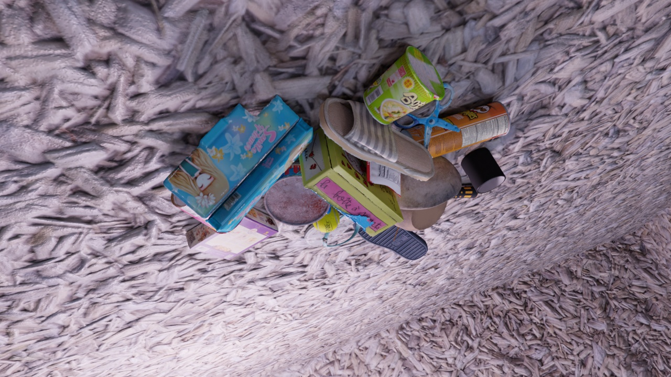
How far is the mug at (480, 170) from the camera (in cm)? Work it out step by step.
Edge pixels: (471, 151), (493, 189)
Physical size across the view ≈ 11.1 cm
Size in pixels = √((493 − 471)² + (189 − 151)²) = 44 px
Focal length ≈ 480 px
Distance = focal length × physical size / size in pixels = 480 × 11.1 / 44 = 121.1 cm
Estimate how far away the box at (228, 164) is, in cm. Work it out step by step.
Edge pixels: (286, 104), (190, 211)
Physical size across the view ≈ 23.4 cm
Size in pixels = √((286 − 190)² + (211 − 104)²) = 144 px
Distance = focal length × physical size / size in pixels = 480 × 23.4 / 144 = 78.0 cm
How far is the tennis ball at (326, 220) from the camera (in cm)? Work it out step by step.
Edge pixels: (318, 230), (338, 211)
Physical size across the view ≈ 6.6 cm
Size in pixels = √((338 − 318)² + (230 − 211)²) = 28 px
Distance = focal length × physical size / size in pixels = 480 × 6.6 / 28 = 113.1 cm
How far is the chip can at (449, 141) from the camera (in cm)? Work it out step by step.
Edge pixels: (413, 139), (506, 109)
Physical size across the view ≈ 20.2 cm
Size in pixels = √((506 − 413)² + (139 − 109)²) = 98 px
Distance = focal length × physical size / size in pixels = 480 × 20.2 / 98 = 98.9 cm
